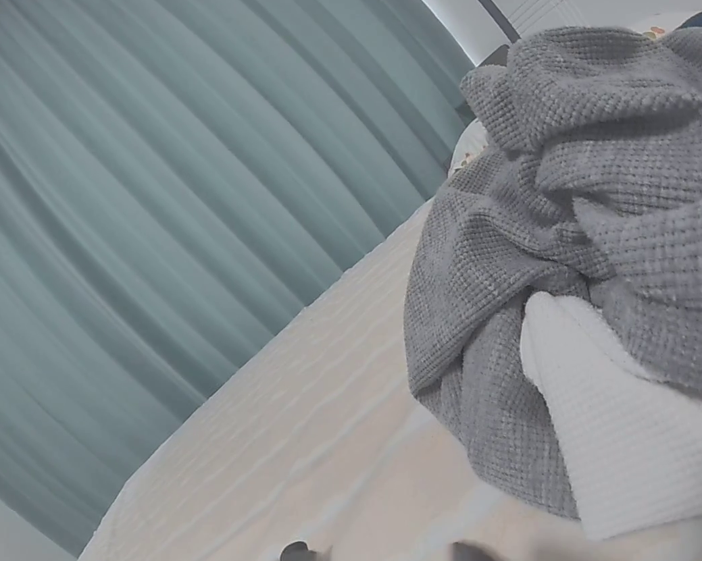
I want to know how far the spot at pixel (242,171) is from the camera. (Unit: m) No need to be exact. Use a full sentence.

Seen from the camera, the spot at pixel (242,171) lies at a depth of 1.3 m.

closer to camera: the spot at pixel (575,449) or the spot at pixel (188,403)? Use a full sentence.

Between the spot at pixel (575,449) and the spot at pixel (188,403), the lens is nearest to the spot at pixel (575,449).

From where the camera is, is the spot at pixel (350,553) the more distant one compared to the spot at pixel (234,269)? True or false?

False

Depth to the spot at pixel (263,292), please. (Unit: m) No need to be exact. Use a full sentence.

The estimated depth of the spot at pixel (263,292) from the camera is 1.3 m.

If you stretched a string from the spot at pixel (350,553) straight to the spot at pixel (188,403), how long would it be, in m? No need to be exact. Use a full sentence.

Measured point to point, the spot at pixel (350,553) and the spot at pixel (188,403) are 1.4 m apart.

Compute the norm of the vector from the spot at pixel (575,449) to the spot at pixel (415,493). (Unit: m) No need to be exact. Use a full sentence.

The estimated distance from the spot at pixel (415,493) to the spot at pixel (575,449) is 0.1 m.

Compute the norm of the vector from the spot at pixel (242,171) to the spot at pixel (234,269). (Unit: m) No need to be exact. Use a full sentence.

The vector from the spot at pixel (242,171) to the spot at pixel (234,269) has a length of 0.4 m.

